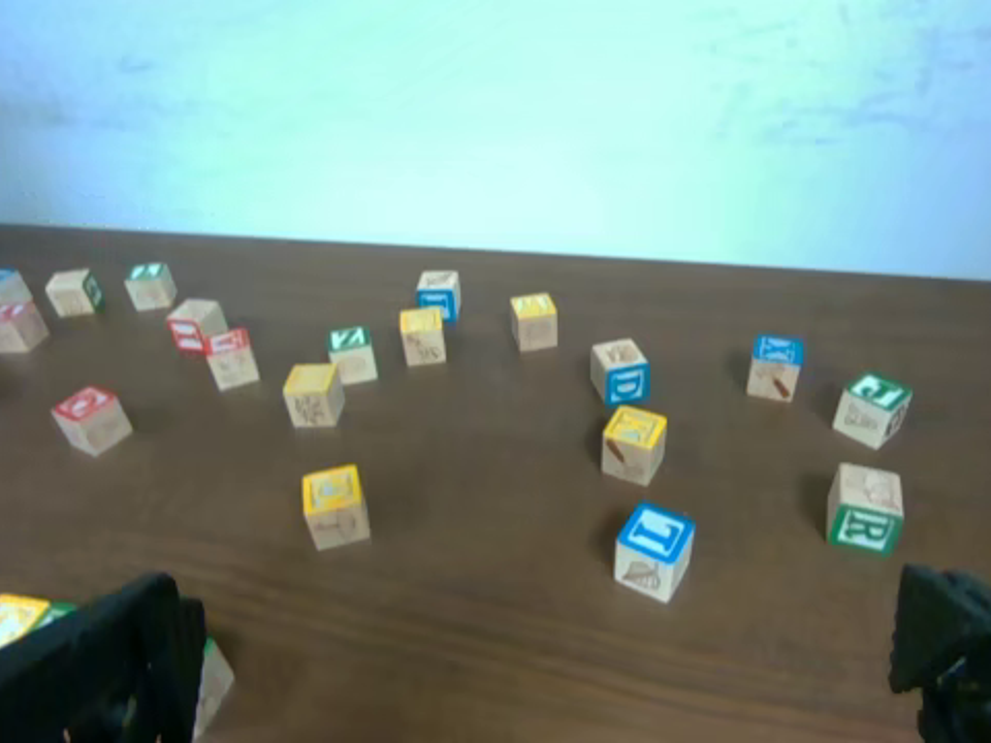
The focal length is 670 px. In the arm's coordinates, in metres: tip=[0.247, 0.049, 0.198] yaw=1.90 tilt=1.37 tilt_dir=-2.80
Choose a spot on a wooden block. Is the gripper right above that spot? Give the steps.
Wooden block: pixel (653, 547)
Where the gripper would land: below the image
Offset right in the image ≈ 0.055 m
Offset up in the image ≈ 0.154 m
Image right, in the arm's axes = (cos(yaw), sin(yaw)) = (cos(1.90), sin(1.90)) = (-0.323, 0.946)
Image up, in the arm's axes = (-sin(yaw), cos(yaw)) = (-0.946, -0.323)
Move = offset right × image right + offset up × image up = 0.055 × (-0.323, 0.946) + 0.154 × (-0.946, -0.323) = (-0.163, 0.002) m
New position = tip + move = (0.247, 0.049) + (-0.163, 0.002) = (0.084, 0.051) m
Distance to move = √((-0.163)² + 0.002²) = 0.163 m
Lined up (within 0.02 m)? 0.163 ≥ 0.02, so no
